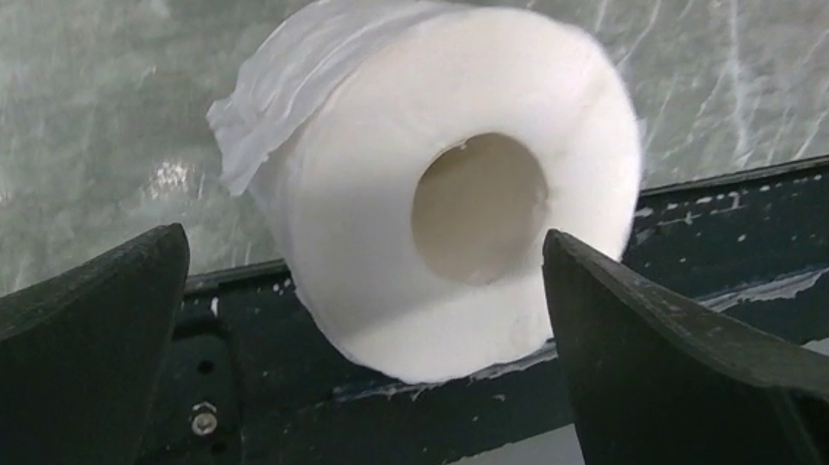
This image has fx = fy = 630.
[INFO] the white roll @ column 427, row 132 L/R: Right
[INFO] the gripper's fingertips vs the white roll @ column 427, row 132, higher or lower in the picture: Lower
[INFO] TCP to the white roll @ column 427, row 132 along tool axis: 2.2 centimeters
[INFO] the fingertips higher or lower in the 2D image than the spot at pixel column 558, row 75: Lower
